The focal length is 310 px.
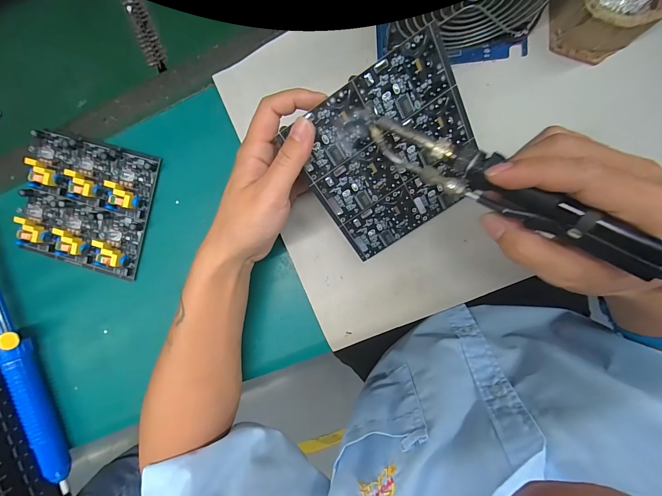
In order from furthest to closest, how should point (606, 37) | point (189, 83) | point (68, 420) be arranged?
point (68, 420) → point (189, 83) → point (606, 37)

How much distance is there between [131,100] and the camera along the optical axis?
335 mm

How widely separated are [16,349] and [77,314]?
72mm

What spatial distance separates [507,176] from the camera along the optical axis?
17.4cm

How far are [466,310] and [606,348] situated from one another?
0.458 ft

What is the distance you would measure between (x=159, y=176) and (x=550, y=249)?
35.4cm

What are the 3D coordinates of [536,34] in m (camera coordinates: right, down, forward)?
(0.188, -0.195, 0.283)

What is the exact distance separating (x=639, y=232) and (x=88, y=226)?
458 mm

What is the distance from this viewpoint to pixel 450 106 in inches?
9.70

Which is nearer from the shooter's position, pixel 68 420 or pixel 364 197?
pixel 364 197

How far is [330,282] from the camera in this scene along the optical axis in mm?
320

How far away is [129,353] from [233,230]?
23.9 cm

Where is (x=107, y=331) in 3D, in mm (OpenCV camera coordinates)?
(-251, 94, 350)

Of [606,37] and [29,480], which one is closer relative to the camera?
[606,37]

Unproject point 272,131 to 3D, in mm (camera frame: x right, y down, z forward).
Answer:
(-45, -89, 236)

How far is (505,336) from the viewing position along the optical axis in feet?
1.231

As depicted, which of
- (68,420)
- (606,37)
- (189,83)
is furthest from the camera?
(68,420)

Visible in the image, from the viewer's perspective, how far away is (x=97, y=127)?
0.338 metres

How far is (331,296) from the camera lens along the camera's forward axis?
12.60 inches

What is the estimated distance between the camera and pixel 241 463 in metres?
0.278

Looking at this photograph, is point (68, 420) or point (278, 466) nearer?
point (278, 466)

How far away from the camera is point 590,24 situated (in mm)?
251

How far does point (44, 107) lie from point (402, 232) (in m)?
0.418
